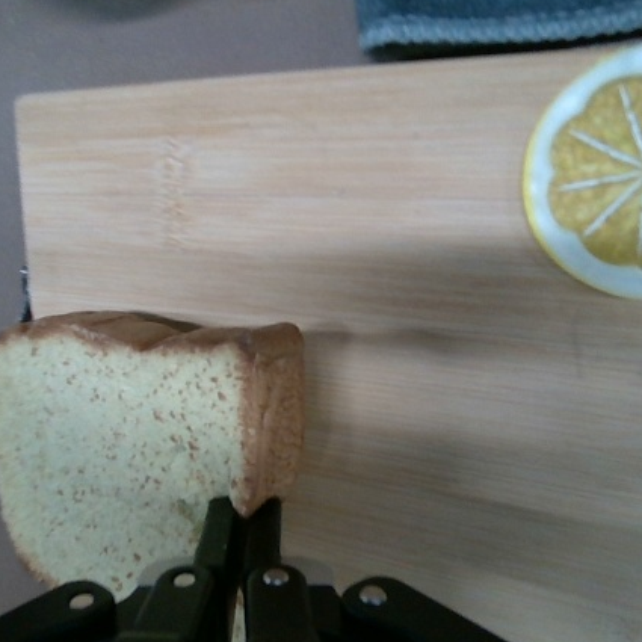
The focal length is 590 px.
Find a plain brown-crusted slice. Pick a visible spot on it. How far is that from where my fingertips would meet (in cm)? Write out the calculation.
Where the fingertips would meet: at (245, 529), depth: about 16.4 cm
Plain brown-crusted slice: at (132, 419), depth: about 16.3 cm
Forward = object depth - fingertip depth = 16.3 - 16.4 = -0.1 cm
Right of the fingertips: about -3.2 cm
Down from the fingertips: about -3.1 cm
Total distance = sqrt(forward^2 + right^2 + down^2) = sqrt((-0.1)^2 + (-3.2)^2 + (-3.1)^2) = 4.5 cm
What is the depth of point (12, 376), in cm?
18.7
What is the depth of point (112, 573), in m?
0.177
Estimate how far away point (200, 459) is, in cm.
15.3
